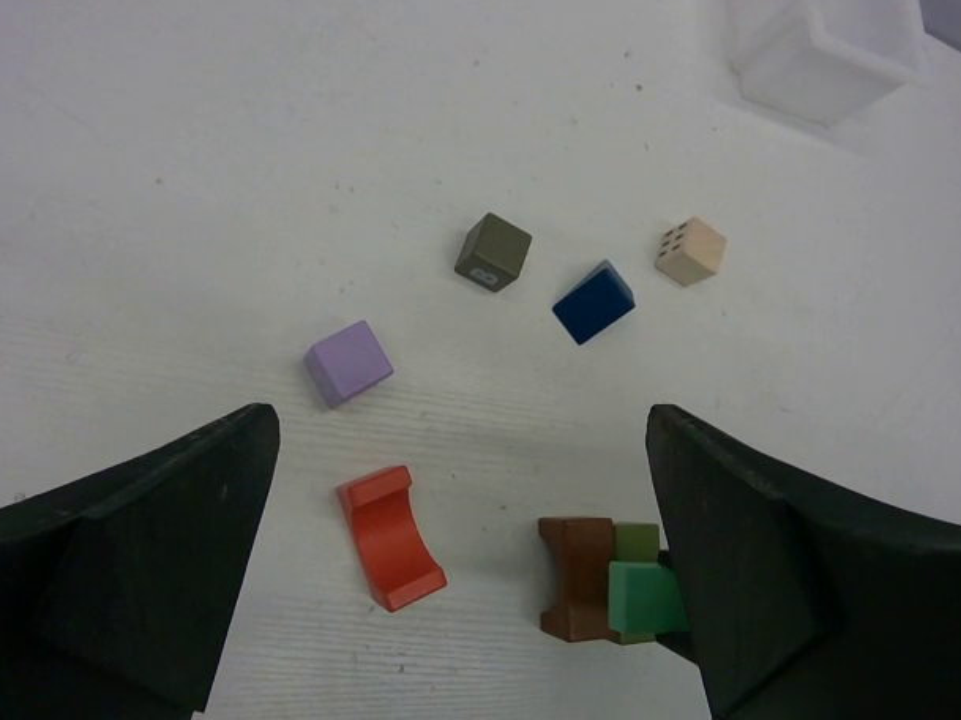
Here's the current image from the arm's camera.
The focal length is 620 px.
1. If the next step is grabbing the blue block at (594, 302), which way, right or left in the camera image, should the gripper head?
right
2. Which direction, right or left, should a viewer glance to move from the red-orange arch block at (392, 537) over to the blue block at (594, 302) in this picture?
right
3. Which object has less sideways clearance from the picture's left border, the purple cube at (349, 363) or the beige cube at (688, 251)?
the purple cube
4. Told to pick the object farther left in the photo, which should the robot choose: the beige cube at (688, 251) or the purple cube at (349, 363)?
the purple cube
